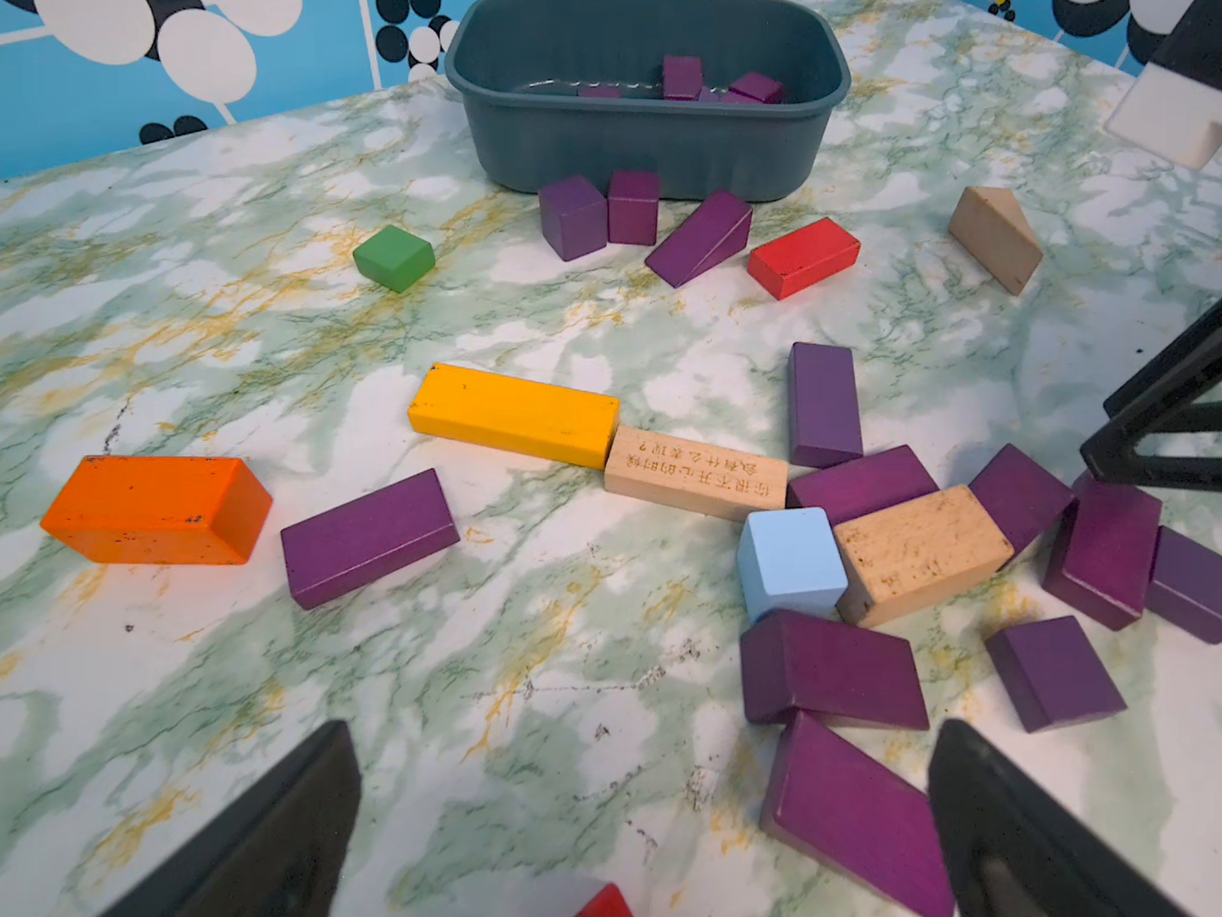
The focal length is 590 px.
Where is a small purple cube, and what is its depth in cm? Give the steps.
Pixel: (1199, 587)
Edges: (1177, 625), (1214, 552)
Span in the image = sqrt((1214 - 1177)**2 + (625 - 552)**2) = 82 px
True span ~ 3.1 cm
Distance from the camera = focal length * true span / span in the image = 590 * 3.1 / 82 = 22.3 cm
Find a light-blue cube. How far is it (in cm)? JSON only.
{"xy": [792, 572], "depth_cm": 20.4}
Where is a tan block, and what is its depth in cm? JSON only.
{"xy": [926, 547], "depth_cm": 21.3}
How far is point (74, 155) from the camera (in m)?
0.396
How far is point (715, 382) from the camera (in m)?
0.297
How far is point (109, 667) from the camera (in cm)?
20.7
